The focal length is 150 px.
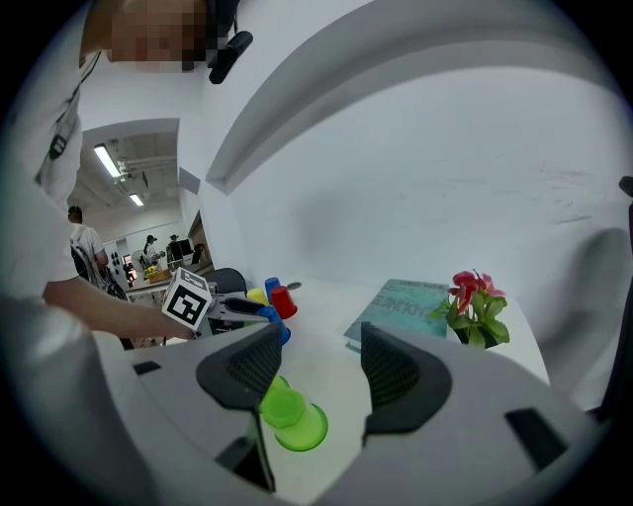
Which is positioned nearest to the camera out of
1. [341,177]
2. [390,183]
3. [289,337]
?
[289,337]

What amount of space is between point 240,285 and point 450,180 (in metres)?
1.21

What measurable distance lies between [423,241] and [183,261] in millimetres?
4169

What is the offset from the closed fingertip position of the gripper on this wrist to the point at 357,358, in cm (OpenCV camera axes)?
(7.4, 14.0, 12.6)

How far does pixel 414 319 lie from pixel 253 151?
37.82 inches

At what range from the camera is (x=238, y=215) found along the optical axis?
99.9 cm

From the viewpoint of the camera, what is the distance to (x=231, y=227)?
3.580 ft

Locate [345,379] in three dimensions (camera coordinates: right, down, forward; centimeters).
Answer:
(4.1, 20.7, 19.7)

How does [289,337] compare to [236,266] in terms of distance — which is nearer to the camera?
[289,337]

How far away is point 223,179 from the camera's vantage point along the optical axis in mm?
1004

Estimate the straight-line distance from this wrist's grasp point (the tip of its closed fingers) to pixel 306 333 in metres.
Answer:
0.26

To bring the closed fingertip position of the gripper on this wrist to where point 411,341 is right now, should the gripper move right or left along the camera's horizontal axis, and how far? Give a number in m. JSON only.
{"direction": "right", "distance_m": 0.048}

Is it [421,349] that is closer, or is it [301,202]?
[421,349]

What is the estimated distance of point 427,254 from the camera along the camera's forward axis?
1.106 feet

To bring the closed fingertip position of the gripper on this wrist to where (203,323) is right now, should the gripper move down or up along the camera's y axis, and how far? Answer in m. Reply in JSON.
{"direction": "down", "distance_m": 0.067}

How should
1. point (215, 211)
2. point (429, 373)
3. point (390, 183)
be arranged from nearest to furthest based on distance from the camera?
point (429, 373), point (390, 183), point (215, 211)

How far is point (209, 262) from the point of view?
1.67m

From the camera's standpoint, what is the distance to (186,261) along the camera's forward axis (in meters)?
2.75

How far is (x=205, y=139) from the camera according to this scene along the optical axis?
0.75 metres

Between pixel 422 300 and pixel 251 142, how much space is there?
98.5cm

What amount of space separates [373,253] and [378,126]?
1.177 feet

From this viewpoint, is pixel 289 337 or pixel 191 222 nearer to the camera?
pixel 289 337

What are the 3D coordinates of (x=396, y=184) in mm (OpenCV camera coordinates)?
(194, -171, 340)

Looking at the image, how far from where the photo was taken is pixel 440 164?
258 millimetres

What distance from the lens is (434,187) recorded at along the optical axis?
28.4 centimetres

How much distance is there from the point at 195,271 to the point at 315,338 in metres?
1.69

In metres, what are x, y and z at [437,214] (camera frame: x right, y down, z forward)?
(0.279, -0.087, 0.298)
